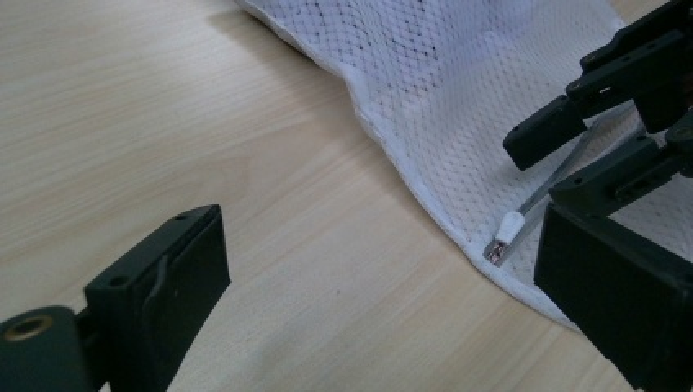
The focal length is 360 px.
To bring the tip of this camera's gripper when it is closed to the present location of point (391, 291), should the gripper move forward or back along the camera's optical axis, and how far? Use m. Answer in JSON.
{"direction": "forward", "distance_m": 0.056}

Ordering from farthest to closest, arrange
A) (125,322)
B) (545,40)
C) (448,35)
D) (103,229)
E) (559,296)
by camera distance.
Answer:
(545,40)
(448,35)
(103,229)
(559,296)
(125,322)

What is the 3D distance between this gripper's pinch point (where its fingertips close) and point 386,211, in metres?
0.080

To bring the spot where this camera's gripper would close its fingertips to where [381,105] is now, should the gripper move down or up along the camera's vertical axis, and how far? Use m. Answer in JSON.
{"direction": "up", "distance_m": 0.058}

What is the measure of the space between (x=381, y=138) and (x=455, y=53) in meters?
0.100

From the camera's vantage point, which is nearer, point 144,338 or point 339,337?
point 144,338

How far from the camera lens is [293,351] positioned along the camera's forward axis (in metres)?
0.149

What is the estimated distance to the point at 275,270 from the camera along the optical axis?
0.547 feet

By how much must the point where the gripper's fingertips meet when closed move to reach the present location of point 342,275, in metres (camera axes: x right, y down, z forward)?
(-0.012, 0.032, 0.058)

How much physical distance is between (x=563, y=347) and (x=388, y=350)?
85 mm

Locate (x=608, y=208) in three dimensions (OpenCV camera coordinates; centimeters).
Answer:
(11.2, 0.5, 14.9)

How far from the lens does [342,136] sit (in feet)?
0.703

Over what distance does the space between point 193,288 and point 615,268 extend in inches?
3.39

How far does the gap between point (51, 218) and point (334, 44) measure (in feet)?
0.552

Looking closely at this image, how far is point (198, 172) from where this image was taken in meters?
0.188

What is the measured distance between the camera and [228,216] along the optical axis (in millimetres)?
178

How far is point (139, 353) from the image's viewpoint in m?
0.061

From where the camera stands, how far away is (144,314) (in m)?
0.061

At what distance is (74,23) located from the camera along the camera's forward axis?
0.232 meters

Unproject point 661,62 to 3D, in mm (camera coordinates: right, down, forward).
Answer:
(147, -62, 163)

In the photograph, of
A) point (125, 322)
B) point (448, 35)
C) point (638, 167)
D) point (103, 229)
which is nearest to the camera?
point (125, 322)

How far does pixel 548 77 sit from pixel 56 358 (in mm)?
297

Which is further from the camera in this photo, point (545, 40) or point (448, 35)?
point (545, 40)

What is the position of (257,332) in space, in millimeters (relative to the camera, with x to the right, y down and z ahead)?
(-38, 59, 152)

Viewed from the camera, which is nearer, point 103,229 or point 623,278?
point 623,278

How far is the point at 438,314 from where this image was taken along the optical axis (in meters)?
0.166

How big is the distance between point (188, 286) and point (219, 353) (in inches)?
3.38
